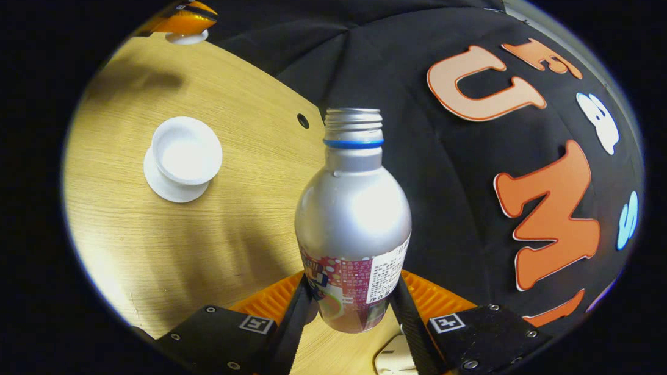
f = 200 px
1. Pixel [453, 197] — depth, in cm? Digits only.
37.5
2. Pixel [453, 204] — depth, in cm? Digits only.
37.4
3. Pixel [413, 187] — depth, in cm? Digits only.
43.2
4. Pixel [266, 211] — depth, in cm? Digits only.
28.7
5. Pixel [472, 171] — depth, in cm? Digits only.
34.8
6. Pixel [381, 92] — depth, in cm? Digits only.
47.4
